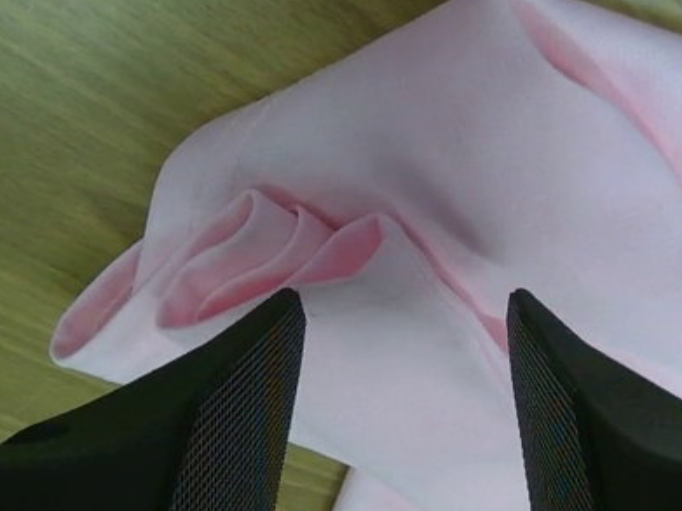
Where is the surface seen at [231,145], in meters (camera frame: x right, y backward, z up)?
(-0.024, -0.159, 0.025)

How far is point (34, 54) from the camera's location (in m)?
0.16

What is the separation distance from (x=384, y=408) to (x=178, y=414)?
109mm

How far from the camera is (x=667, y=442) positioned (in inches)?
2.62

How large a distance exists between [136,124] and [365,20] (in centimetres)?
6.1

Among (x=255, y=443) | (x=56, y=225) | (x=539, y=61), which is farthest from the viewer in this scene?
(x=56, y=225)

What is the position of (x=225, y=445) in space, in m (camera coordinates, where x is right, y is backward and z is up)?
(-0.015, -0.097, -0.026)

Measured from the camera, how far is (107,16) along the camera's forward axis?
0.522ft

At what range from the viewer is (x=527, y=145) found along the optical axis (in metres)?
0.15

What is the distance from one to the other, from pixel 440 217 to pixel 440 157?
0.049 feet

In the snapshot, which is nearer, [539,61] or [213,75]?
[539,61]

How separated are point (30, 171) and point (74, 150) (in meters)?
0.01

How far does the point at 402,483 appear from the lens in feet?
0.70

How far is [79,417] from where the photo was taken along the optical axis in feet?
0.29

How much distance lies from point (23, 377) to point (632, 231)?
0.577 ft

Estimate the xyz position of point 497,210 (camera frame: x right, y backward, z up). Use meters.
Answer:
(0.036, -0.154, 0.010)

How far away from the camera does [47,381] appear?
0.21 m

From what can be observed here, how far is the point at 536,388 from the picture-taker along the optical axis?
105mm

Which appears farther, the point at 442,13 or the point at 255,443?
the point at 442,13

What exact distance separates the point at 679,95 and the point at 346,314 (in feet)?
0.31

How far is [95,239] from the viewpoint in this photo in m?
0.19

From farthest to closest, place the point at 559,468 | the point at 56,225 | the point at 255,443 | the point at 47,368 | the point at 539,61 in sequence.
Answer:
1. the point at 47,368
2. the point at 56,225
3. the point at 539,61
4. the point at 255,443
5. the point at 559,468

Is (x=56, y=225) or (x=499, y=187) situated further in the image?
(x=56, y=225)
